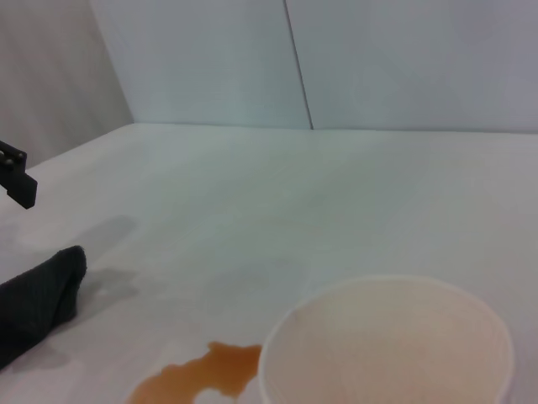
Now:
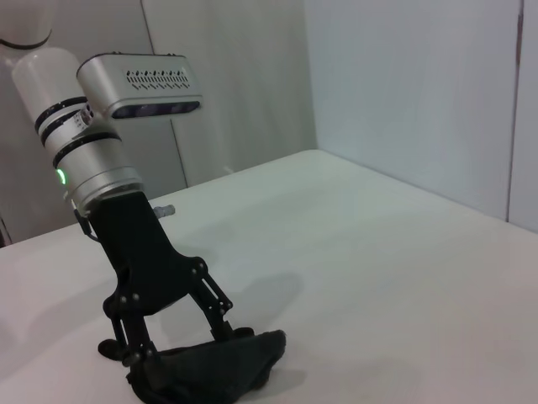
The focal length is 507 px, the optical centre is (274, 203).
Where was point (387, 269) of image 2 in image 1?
[207, 192]
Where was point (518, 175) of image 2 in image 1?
[308, 79]
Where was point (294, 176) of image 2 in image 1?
[111, 149]
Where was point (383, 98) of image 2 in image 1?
[178, 45]
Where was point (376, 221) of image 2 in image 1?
[195, 161]
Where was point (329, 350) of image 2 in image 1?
[149, 268]
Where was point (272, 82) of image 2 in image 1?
[84, 82]
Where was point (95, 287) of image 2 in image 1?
out of view
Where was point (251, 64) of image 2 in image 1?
[57, 68]
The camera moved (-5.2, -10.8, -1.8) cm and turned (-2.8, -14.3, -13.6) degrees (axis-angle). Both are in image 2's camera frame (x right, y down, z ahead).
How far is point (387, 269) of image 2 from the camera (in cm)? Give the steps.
Match in image 1: (207, 192)
Lens distortion: small
Without the rotation = (207, 192) rotated by (2.8, 14.3, 13.6) degrees = (340, 167)
Parallax in y = 167 - 269 = -102 px
Pixels from centre = 167 - 203 = -36 px
Depth = (focal length * move down - pixels from centre * move ahead) / parallax = (507 * (-10.8) - (-36) * (-1.8)) / (-102) = (-5475.6 - 64.8) / (-102) = -5540.4 / (-102) = 54.3 cm
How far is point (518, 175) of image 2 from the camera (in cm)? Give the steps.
Match in image 1: (308, 79)
Lens distortion: small
Without the rotation = (308, 79) rotated by (2.8, 14.3, 13.6) degrees = (474, 73)
Parallax in y = 73 - 175 = -102 px
Pixels from centre = 73 - 203 = -130 px
Depth = (focal length * move down - pixels from centre * move ahead) / parallax = (507 * (-10.8) - (-130) * (-1.8)) / (-102) = (-5475.6 - 234) / (-102) = -5709.6 / (-102) = 56.0 cm
